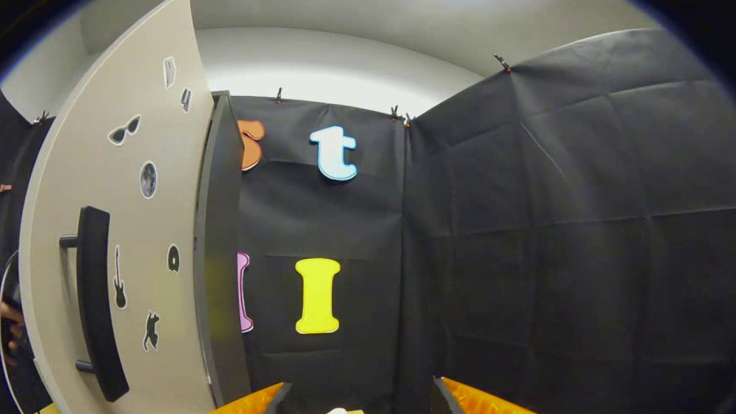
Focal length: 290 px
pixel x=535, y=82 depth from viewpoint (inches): 25.8
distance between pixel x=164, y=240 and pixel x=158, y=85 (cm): 20.3
